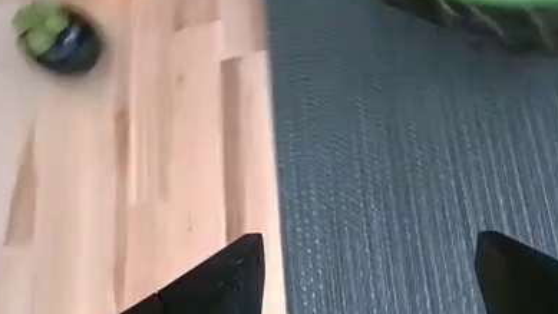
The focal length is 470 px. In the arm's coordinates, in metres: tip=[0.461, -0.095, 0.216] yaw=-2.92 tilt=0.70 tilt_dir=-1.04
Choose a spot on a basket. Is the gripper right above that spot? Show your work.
Basket: pixel (545, 25)
Going straight down, the gripper lands at: (430, 292)
Offset right in the picture ~ 0.092 m
Offset up in the picture ~ 0.182 m
Picture right, in the arm's axes = (cos(yaw), sin(yaw)) = (cos(-2.92), sin(-2.92)) = (-0.976, -0.220)
Picture up, in the arm's axes = (-sin(yaw), cos(yaw)) = (0.220, -0.976)
Move = offset right * picture right + offset up * picture up = 0.092 * (-0.976, -0.220) + 0.182 * (0.220, -0.976) = (-0.050, -0.198) m
New position = tip + move = (0.461, -0.095) + (-0.050, -0.198) = (0.411, -0.293) m
Distance to move = sqrt((-0.050)**2 + (-0.198)**2) = 0.204 m
Lined up (within 0.02 m)? 0.204 >= 0.02, so no
